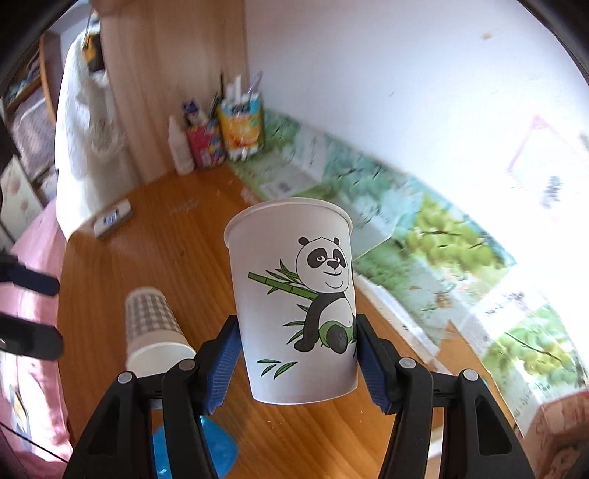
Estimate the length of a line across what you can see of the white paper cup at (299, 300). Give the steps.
Real span ≈ 5.2 cm
Opposite edges: (237, 310), (354, 292)
Span in pixels = √((354 − 237)² + (310 − 292)²) = 118 px
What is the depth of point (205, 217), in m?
0.34
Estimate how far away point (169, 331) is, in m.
0.17
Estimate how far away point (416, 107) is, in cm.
17.3
